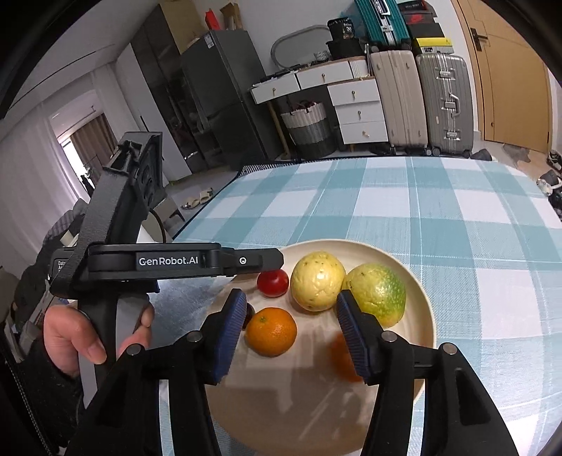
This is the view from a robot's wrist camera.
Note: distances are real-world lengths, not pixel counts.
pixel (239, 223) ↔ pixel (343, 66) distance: 1.76 metres.
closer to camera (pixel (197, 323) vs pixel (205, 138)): Pixel (197, 323).
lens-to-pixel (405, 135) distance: 1.49 metres.
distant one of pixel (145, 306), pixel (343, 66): Pixel (343, 66).
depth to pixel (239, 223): 0.42 metres.
